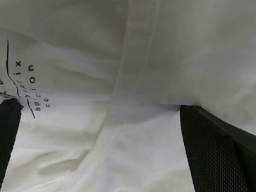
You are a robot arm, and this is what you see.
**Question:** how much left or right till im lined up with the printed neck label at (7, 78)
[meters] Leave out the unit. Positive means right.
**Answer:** -0.040

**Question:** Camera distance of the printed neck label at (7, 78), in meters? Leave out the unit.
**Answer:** 0.125

